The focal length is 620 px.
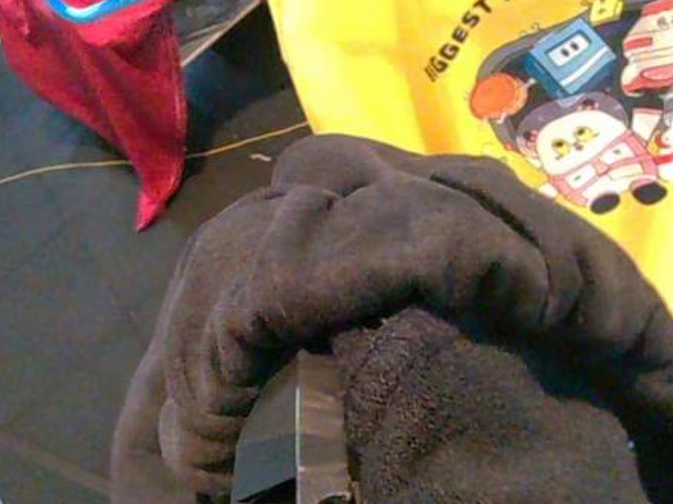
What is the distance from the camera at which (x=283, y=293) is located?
91 millimetres

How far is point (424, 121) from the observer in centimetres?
36.3

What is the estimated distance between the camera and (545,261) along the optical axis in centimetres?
9.7

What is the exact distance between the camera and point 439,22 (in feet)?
1.07

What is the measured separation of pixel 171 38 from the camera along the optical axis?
1158 mm

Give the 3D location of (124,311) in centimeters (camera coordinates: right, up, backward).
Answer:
(-42.0, -11.7, -121.3)

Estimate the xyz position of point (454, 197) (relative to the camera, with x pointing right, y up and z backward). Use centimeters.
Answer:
(1.8, 0.9, -9.8)

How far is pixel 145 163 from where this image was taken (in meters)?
1.31

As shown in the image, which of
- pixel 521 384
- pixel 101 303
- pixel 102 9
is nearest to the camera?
pixel 521 384

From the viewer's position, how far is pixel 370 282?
3.52 inches

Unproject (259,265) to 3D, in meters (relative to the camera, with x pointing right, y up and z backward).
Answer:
(-0.012, -0.002, -0.096)

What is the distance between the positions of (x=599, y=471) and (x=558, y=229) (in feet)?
0.12

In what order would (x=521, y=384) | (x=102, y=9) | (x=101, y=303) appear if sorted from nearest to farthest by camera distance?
(x=521, y=384) < (x=102, y=9) < (x=101, y=303)

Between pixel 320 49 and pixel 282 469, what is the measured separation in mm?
268

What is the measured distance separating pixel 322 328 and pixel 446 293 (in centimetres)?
1.9

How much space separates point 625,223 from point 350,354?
384 mm

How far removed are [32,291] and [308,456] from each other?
145.9 cm

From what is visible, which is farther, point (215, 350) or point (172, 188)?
point (172, 188)

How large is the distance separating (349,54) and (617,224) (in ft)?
0.73

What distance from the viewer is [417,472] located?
8.4cm

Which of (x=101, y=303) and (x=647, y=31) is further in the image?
(x=101, y=303)

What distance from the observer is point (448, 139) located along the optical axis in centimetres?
37.3
